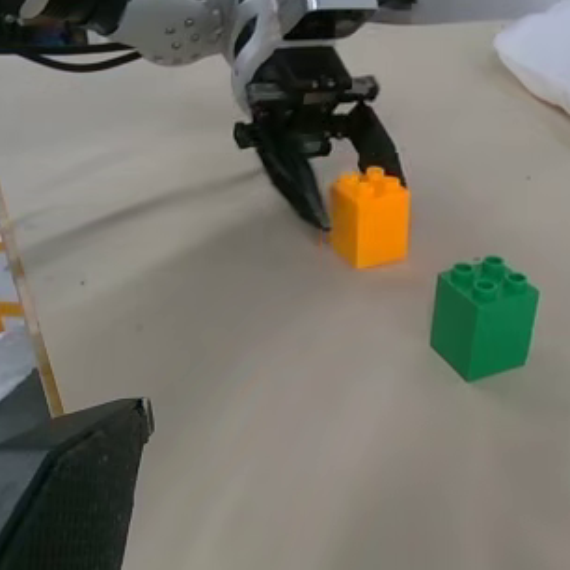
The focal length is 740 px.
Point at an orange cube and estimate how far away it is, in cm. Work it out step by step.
Pixel: (371, 203)
Edge pixels: (370, 168), (370, 265)
Apparent size = 265 - 168 = 97 px
Actual size ≈ 5.1 cm
Depth = focal length * actual size / apparent size = 740 * 5.1 / 97 = 38.9 cm
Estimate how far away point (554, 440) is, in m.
0.291
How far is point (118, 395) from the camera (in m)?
0.303
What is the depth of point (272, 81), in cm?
40.8
